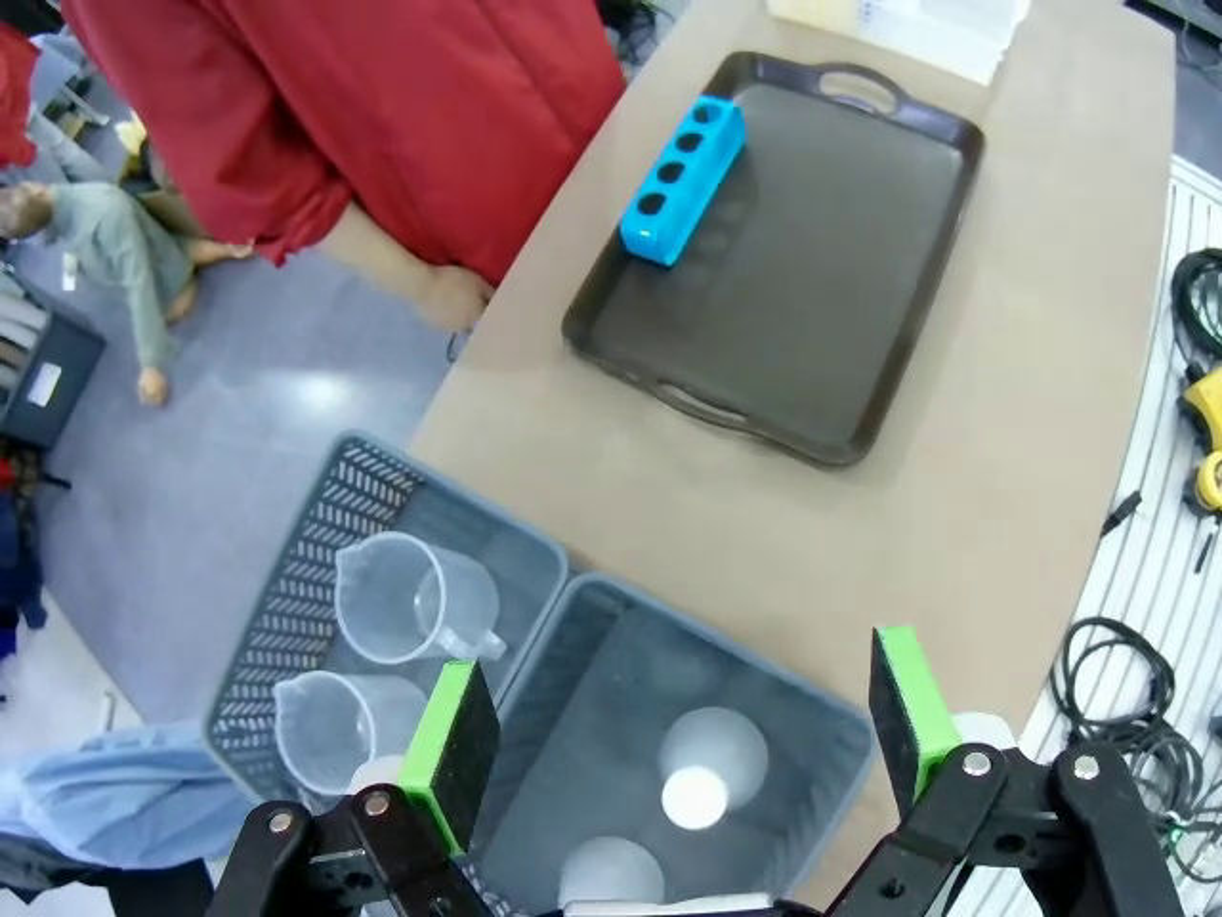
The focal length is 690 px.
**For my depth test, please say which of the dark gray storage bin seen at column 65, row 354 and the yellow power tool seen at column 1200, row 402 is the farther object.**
the dark gray storage bin

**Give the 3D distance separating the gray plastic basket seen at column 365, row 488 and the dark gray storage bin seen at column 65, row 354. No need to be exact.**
2441 mm

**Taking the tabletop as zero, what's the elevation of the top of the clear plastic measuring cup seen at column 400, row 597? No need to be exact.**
123 mm

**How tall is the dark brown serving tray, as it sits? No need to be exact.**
17 mm

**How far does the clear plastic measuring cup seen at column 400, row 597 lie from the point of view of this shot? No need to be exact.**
562 mm

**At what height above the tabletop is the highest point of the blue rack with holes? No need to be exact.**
63 mm

